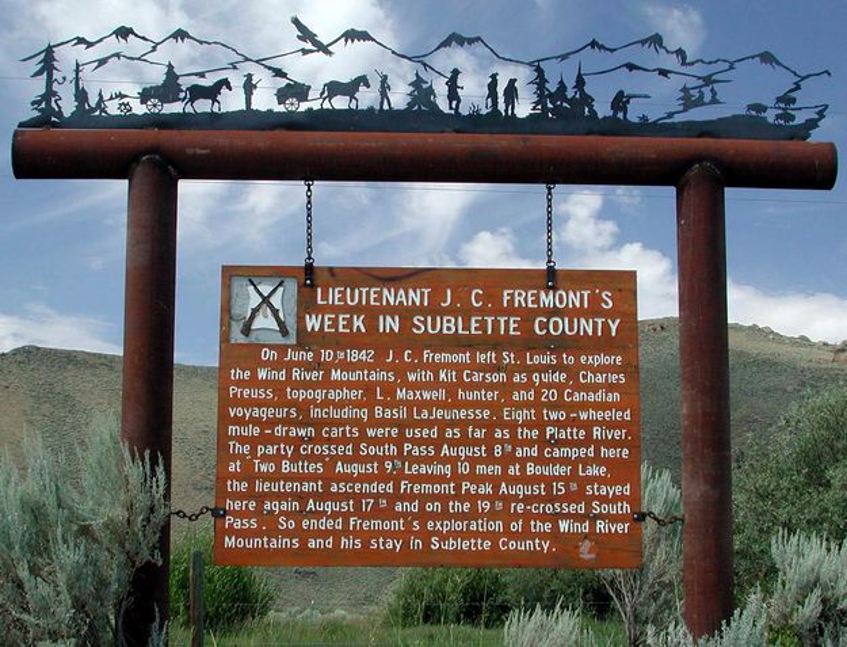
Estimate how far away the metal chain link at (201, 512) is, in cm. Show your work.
Endpoints: (171, 515), (226, 510)
Real size: about 35.1 cm
Apparent size = sqrt((226 - 171)^2 + (515 - 510)^2) = 55 px
Focal length: about 1040 px
Depth = focal length * real size / apparent size = 1040 * 35.1 / 55 = 663.7 cm
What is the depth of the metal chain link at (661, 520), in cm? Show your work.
Endpoints: (632, 515), (683, 522)
Real size: about 33.2 cm
Apparent size = sqrt((683 - 632)^2 + (522 - 515)^2) = 51 px
Depth = focal length * real size / apparent size = 1040 * 33.2 / 51 = 677.0 cm
